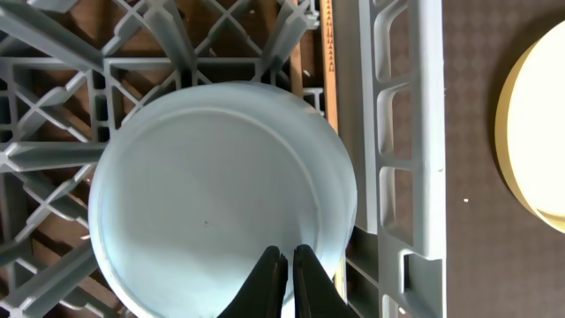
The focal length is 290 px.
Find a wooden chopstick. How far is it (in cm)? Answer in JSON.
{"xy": [328, 61], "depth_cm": 18.9}
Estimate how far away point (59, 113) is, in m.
0.164
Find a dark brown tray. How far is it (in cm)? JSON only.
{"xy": [467, 88], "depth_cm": 23.3}
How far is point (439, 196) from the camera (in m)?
0.122
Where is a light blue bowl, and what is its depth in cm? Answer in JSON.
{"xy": [221, 203], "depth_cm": 10.8}
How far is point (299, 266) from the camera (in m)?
0.077
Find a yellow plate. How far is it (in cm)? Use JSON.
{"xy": [538, 132], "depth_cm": 24.4}
